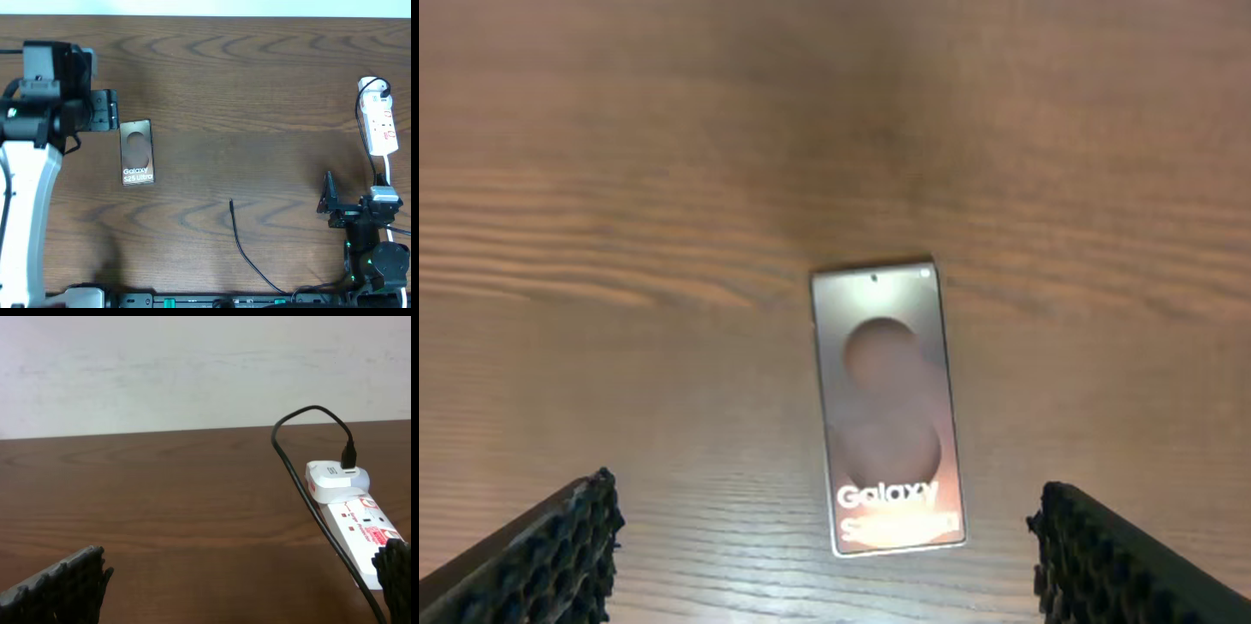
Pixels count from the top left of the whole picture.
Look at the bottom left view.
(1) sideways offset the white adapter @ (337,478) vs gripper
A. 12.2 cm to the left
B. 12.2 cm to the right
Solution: B
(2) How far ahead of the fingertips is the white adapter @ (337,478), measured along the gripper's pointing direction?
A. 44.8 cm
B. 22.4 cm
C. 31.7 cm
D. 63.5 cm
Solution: B
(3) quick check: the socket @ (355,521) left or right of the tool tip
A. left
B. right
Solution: B
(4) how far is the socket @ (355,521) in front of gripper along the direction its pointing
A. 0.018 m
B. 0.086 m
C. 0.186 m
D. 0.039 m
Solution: C
